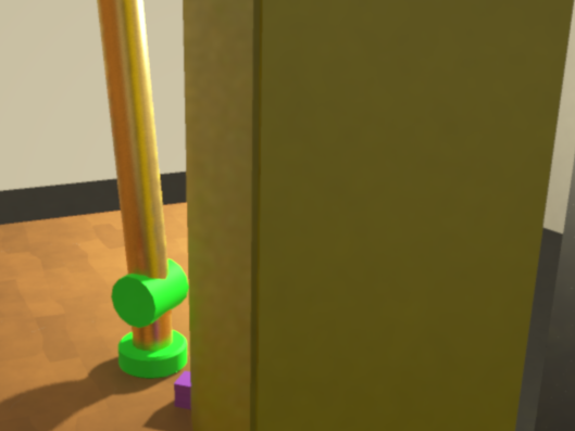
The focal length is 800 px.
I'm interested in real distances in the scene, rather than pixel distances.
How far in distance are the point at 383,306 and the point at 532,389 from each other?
2.541 metres

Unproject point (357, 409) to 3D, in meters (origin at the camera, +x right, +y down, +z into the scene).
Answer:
(0.041, 0.116, 0.475)

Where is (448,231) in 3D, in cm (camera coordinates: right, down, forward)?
(8.9, 0.9, 44.9)

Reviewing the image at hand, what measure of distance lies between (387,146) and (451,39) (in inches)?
2.47

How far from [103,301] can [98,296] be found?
2.2 centimetres

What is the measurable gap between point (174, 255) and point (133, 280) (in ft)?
1.612

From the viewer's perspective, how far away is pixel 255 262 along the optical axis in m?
0.440

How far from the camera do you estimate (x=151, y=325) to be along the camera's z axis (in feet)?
3.640

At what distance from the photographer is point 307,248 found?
1.428 feet

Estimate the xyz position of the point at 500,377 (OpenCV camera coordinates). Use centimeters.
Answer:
(12.9, 9.8, 48.7)

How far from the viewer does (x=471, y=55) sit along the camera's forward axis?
41.9 cm

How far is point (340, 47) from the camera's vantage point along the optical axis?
0.404 m

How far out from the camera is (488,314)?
18.56 inches

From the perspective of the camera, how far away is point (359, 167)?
1.399 ft

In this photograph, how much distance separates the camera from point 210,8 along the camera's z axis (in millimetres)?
590

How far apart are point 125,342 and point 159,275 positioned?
0.127m

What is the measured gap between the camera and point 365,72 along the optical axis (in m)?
0.411

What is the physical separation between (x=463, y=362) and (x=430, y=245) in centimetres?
8.0
